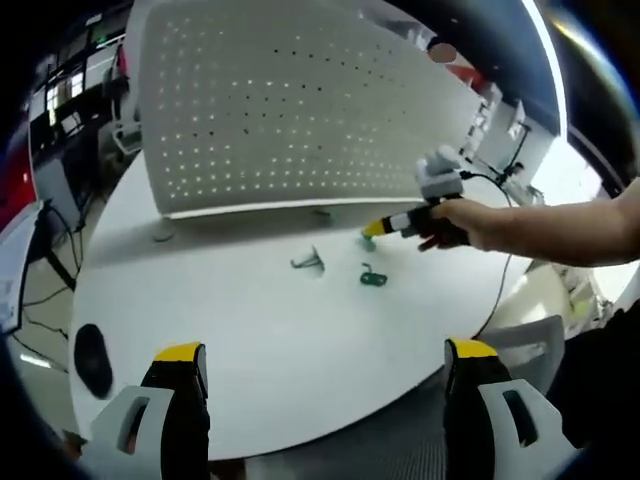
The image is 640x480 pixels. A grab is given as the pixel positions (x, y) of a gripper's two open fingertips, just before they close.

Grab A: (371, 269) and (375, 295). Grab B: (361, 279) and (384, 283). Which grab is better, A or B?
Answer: A

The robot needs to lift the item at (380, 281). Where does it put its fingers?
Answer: [[348, 277], [393, 285]]

